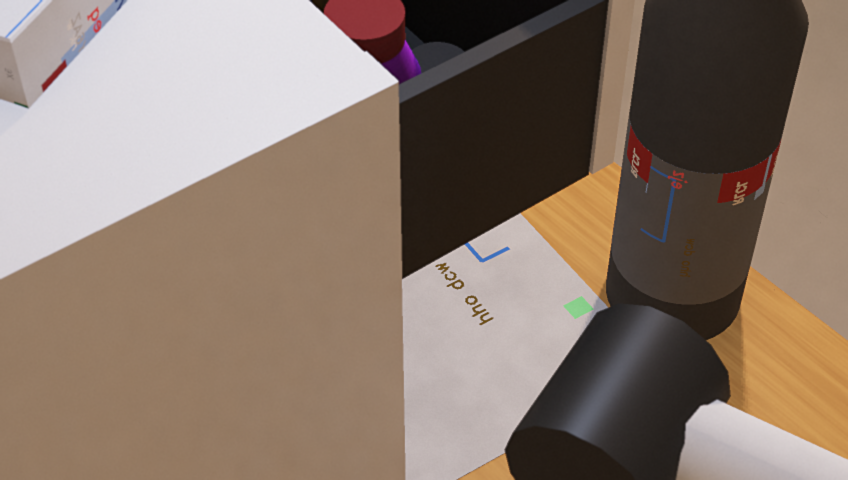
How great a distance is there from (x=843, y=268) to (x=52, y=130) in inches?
63.22

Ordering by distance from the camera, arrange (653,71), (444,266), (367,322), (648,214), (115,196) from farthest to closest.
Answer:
(444,266), (648,214), (653,71), (367,322), (115,196)

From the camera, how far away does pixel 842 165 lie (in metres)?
2.05

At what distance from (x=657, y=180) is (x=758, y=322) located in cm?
16.1

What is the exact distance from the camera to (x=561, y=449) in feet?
1.54

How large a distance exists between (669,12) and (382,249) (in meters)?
0.32

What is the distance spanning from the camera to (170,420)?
1.699ft

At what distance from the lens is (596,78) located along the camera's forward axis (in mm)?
602

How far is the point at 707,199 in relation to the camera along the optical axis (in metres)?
0.86

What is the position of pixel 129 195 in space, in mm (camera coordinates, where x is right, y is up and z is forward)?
(-87, 13, 446)

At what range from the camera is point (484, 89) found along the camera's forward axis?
56.1 cm

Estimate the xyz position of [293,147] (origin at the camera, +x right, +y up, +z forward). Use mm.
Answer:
(-40, 29, 468)

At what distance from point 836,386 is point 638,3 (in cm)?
142.2

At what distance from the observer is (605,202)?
1.04 metres

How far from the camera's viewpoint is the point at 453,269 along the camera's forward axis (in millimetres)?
998

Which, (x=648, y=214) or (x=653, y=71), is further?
(x=648, y=214)

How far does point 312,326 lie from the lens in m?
0.54

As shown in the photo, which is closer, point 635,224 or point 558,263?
point 635,224

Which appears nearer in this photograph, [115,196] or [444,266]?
[115,196]

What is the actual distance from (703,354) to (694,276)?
1.394 feet

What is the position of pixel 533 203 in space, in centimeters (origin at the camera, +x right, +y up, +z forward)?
(4.6, 1.5, 63.2)

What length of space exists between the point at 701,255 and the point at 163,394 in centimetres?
46.3

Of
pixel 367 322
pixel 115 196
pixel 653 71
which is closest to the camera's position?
pixel 115 196
